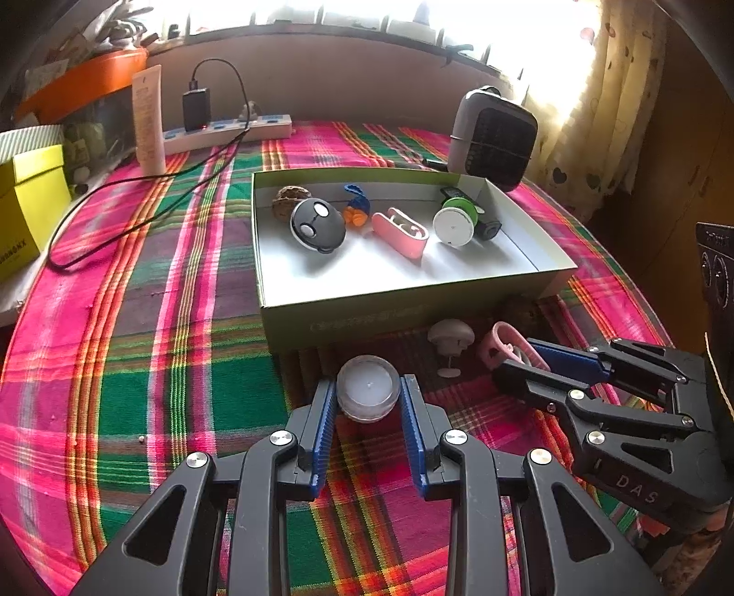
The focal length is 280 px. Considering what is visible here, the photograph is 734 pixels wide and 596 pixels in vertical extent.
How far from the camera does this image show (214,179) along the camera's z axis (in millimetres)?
250

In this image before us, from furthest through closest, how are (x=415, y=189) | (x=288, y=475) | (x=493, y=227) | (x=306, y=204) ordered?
(x=415, y=189) > (x=493, y=227) > (x=306, y=204) > (x=288, y=475)

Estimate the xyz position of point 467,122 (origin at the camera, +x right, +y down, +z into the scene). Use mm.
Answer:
(120, -227, 270)

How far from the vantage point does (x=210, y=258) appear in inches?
6.87

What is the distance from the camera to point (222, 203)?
0.714 feet

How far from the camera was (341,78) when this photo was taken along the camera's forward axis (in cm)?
44.2

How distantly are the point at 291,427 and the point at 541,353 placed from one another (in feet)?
0.450

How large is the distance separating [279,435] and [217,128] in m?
0.432

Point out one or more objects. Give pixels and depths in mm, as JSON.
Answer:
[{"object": "plaid-covered desk", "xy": [138, 321], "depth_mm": 133}, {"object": "small round white tealight", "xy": [368, 388], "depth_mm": 112}]

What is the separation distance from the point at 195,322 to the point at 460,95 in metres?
0.735

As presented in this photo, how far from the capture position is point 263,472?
0.205 feet

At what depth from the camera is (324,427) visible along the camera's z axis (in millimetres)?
86

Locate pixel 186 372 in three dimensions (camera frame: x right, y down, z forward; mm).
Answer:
(-94, 32, 123)

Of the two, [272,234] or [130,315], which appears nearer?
[130,315]

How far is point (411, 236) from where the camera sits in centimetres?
19.3

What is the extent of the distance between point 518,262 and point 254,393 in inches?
9.32

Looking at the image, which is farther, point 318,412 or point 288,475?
point 318,412

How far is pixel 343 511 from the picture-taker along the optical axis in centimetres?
9.7
